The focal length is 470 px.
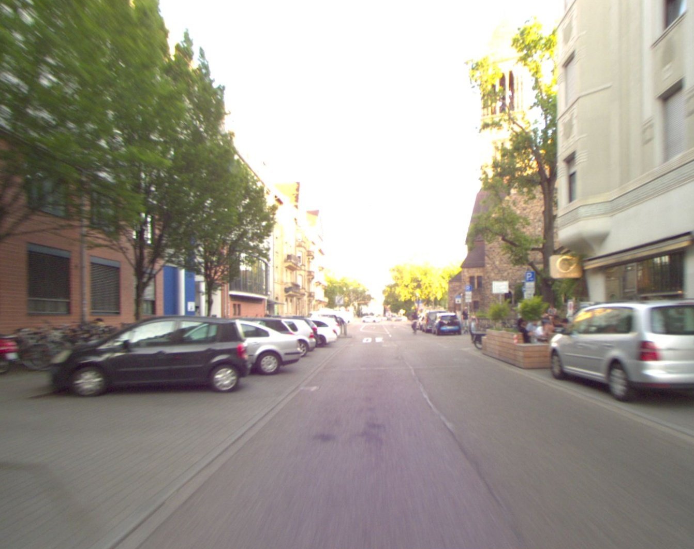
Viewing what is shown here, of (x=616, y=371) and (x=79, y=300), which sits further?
(x=79, y=300)

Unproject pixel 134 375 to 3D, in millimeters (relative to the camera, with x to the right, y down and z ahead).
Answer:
(-4014, 1964, 9038)

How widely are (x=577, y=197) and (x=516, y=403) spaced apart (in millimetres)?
11032

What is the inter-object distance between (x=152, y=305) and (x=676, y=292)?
25249 millimetres

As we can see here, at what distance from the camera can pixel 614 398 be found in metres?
7.30

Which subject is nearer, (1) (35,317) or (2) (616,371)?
(2) (616,371)

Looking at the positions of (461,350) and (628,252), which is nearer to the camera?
(628,252)

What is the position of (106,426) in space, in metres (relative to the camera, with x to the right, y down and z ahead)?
(-3.63, 2.33, 7.13)

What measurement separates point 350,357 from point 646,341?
12778 millimetres

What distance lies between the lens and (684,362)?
6440 mm

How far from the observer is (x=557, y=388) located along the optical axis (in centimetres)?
955

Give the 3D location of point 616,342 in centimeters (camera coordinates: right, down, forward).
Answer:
(448, 114, 752)

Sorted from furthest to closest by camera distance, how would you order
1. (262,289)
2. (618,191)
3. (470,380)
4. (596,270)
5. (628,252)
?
(262,289)
(596,270)
(618,191)
(628,252)
(470,380)

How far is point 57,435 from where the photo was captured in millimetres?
6558

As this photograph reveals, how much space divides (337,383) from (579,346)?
5.73 metres

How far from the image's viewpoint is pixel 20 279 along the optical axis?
16529 mm

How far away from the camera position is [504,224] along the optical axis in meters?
33.4

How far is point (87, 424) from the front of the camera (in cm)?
724

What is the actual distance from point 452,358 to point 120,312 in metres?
15.7

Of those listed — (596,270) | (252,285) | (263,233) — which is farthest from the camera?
(252,285)

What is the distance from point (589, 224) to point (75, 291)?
64.4ft

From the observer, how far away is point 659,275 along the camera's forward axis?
18303 millimetres

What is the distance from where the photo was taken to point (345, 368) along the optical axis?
1478 cm
